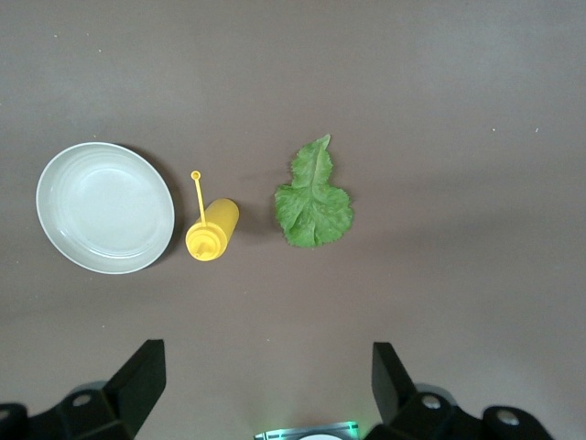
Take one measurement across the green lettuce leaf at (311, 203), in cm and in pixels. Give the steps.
Real size ≈ 14.2 cm
Edge pixels: (296, 155), (325, 243)
Size in pixels = √((325 - 296)² + (243 - 155)²) = 93 px
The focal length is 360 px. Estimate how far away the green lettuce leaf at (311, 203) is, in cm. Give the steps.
Depth = focal length × real size / size in pixels = 360 × 14.2 / 93 = 55.0 cm
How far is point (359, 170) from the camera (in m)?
0.531
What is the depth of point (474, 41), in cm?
48.6
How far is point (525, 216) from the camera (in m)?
0.554
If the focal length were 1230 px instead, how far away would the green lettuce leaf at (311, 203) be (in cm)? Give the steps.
Depth = focal length × real size / size in pixels = 1230 × 14.2 / 93 = 187.8 cm
